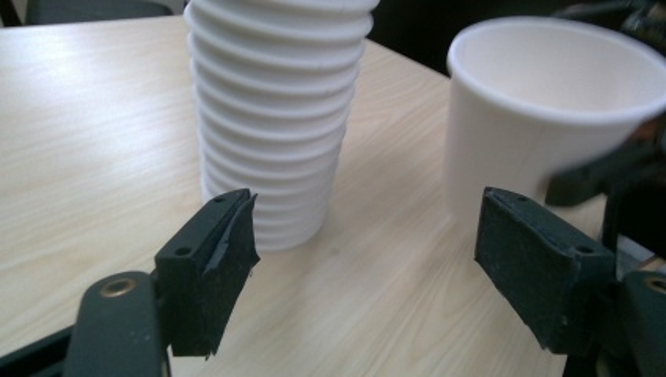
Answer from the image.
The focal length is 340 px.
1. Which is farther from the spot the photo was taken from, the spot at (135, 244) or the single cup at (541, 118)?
the spot at (135, 244)
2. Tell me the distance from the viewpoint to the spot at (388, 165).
12.8 inches
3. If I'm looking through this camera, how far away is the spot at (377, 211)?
10.9 inches
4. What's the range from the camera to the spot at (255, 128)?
6.5 inches
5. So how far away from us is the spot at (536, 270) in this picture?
3.0 inches
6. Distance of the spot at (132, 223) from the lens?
8.7 inches
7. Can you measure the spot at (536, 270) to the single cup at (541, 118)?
3.5 inches
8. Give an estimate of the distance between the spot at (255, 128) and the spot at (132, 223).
4.8 inches
